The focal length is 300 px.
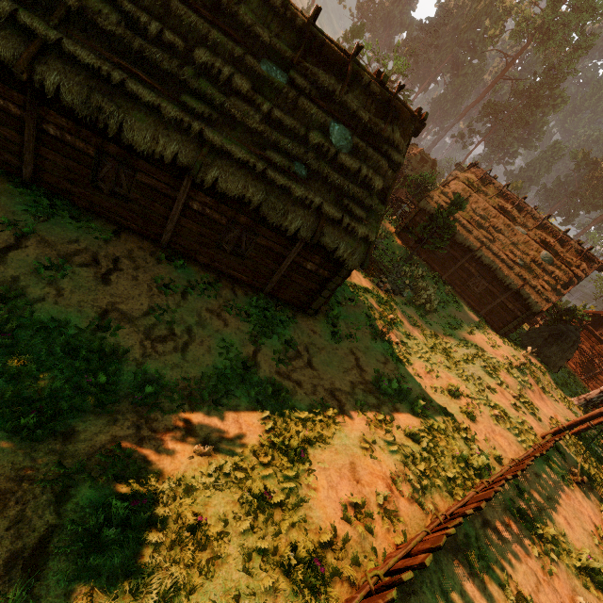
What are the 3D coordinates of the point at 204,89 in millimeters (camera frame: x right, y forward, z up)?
(-2673, 8344, 5854)

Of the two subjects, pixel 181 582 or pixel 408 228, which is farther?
pixel 408 228

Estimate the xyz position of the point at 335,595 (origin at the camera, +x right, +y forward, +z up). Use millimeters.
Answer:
(522, 4578, -4471)

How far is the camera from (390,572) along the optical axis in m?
4.68

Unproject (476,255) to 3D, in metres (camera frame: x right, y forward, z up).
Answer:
(13.78, 23.77, 3.60)

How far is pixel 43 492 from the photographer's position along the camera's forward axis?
4.18 metres

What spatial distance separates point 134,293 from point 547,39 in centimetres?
7722

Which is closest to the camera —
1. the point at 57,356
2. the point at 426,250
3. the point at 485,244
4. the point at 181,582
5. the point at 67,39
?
the point at 181,582

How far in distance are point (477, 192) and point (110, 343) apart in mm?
28431

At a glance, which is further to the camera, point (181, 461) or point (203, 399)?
point (203, 399)

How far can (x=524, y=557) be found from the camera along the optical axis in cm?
734

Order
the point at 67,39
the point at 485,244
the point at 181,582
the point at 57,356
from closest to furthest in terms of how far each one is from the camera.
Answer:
the point at 181,582 < the point at 57,356 < the point at 67,39 < the point at 485,244

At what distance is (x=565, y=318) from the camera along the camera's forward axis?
27.6 metres

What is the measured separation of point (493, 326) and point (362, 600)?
952 inches

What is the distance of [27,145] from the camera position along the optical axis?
27.2 ft

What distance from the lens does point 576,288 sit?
75.9m

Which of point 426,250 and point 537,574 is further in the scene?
point 426,250

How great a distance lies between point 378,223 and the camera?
35.7ft

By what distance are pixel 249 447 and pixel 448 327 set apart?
678 inches

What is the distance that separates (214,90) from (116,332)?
7059 mm

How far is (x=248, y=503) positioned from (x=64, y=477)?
287cm

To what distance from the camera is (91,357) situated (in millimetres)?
6648

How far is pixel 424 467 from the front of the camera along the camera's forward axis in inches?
299
